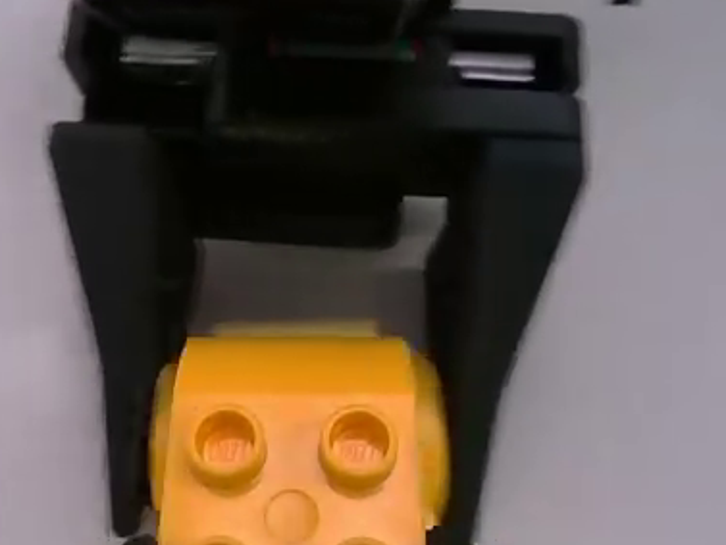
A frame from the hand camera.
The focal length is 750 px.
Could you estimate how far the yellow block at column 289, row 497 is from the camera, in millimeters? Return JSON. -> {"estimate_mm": 90}
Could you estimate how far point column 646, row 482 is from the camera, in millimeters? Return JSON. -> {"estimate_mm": 174}
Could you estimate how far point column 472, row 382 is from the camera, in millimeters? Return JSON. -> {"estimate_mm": 139}
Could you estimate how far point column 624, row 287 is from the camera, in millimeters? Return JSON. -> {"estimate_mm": 210}
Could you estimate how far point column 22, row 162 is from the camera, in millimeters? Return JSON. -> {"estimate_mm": 227}
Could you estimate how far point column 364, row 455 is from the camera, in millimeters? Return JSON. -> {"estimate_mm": 93}
